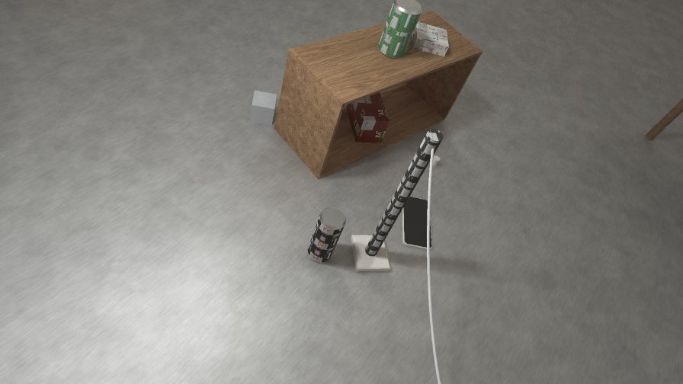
Looking at this photo, is the box at (430, 39) or the can at (326, 234) farther from where the picture was taken? -> The box.
In this image, is the cube at (263, 107) over 300 centimetres away from the camera? -> No.
Check which of point (539, 229) and point (620, 61) is farther from the camera. -> Point (620, 61).
Which is the more distant of point (317, 62) and point (346, 116)? -> Point (346, 116).
